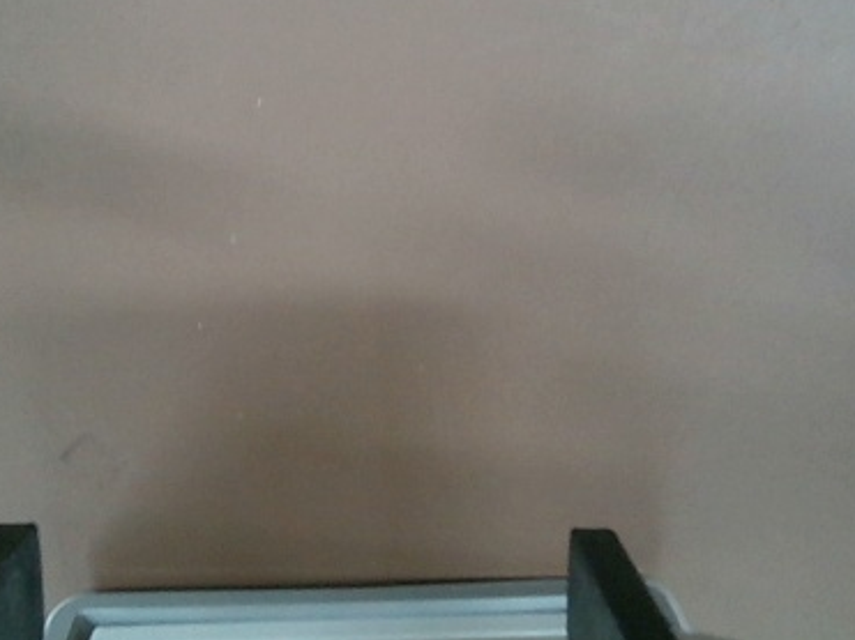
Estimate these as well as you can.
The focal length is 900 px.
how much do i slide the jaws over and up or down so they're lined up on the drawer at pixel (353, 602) About 0.7 centimetres right and 12.5 centimetres down.
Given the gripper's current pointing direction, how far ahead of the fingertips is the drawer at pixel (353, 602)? The drawer at pixel (353, 602): 23.5 centimetres.
